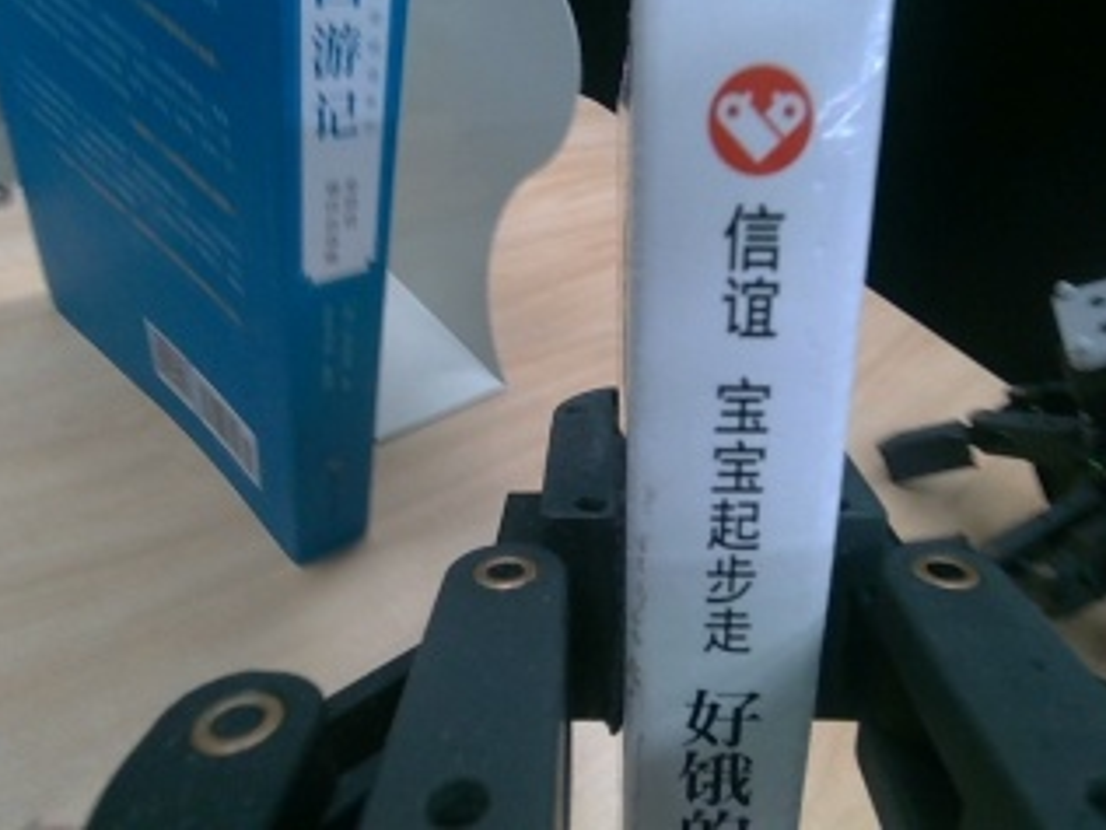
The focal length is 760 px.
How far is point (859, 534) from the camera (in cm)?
8.0
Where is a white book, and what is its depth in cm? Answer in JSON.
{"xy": [754, 64], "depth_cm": 5.7}
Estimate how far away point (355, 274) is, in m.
0.19
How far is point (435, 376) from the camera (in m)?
0.34
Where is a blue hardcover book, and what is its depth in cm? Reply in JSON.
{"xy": [197, 103], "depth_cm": 17.4}
